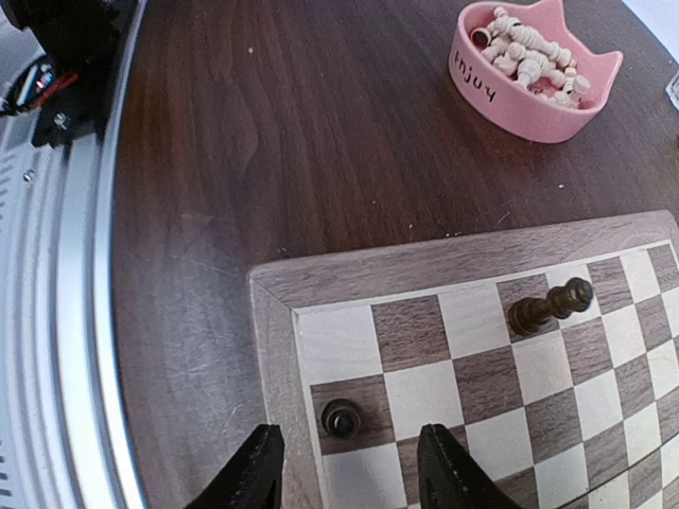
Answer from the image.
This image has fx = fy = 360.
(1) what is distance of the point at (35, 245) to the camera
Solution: 6.8 inches
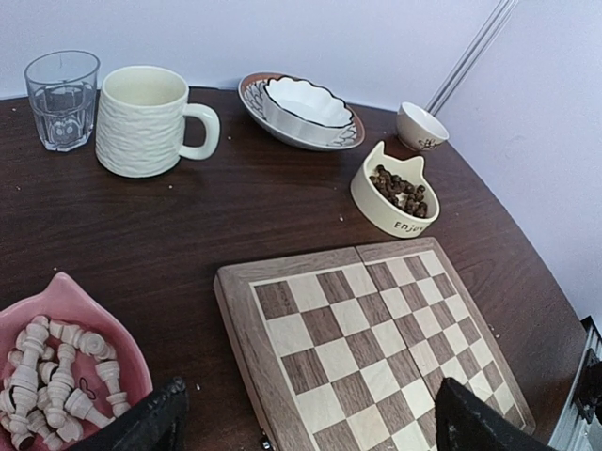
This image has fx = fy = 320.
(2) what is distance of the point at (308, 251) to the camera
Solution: 12.9 inches
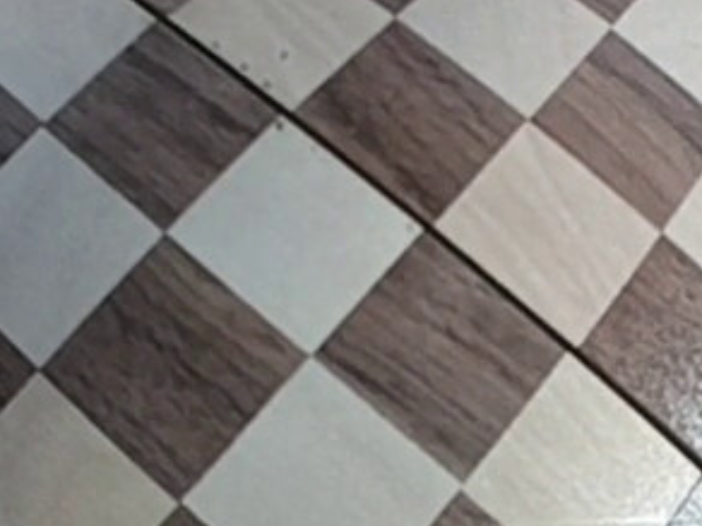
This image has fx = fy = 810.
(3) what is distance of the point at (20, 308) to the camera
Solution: 4.8 inches
